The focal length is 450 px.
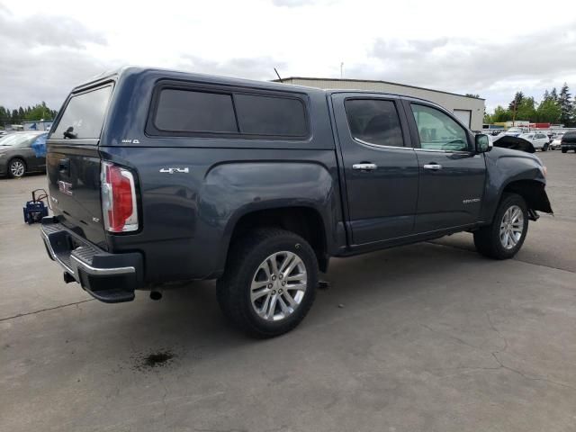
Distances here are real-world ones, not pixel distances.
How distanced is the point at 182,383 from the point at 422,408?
1.54 meters

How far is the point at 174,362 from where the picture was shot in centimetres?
329

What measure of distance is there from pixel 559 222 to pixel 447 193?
444 centimetres

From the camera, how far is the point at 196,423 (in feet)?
8.48

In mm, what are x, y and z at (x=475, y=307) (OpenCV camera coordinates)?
(1753, 854, 4211)

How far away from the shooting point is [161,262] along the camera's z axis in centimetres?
299

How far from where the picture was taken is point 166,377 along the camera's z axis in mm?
3078

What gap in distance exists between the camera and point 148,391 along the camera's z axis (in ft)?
9.55

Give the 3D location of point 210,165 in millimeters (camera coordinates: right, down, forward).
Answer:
(-531, -347, 3072)

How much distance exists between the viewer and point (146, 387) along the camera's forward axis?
9.70ft

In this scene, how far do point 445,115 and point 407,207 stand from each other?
1298 mm

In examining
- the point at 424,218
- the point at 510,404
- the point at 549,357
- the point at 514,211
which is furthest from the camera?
the point at 514,211

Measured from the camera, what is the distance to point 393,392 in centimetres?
286

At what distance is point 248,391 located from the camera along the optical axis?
289cm

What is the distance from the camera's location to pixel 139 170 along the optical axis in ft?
9.23

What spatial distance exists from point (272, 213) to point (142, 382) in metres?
1.53

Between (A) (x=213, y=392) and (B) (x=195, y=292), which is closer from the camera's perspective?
(A) (x=213, y=392)

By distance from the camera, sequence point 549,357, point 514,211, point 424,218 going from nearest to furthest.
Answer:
point 549,357 → point 424,218 → point 514,211

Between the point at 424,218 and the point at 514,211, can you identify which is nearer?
the point at 424,218

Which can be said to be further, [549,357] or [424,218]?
[424,218]

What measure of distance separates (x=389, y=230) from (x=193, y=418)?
252cm

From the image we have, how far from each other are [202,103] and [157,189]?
0.74 metres

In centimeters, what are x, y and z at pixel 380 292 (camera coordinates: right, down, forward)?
(96, 79, 470)
